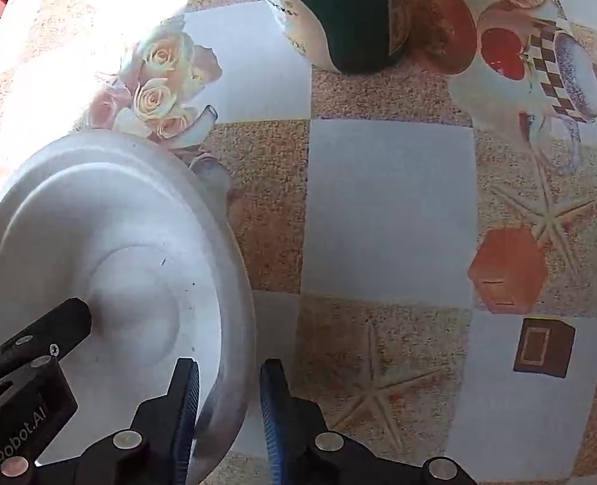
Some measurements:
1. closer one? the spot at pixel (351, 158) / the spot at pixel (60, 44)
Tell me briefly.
The spot at pixel (351, 158).
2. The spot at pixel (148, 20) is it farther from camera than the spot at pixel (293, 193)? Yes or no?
yes
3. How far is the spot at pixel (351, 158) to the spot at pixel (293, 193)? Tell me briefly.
I get 0.025 meters.
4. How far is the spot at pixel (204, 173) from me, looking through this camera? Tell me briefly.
0.146 meters from the camera.
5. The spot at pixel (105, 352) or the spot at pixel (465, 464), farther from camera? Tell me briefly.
The farther one is the spot at pixel (105, 352).
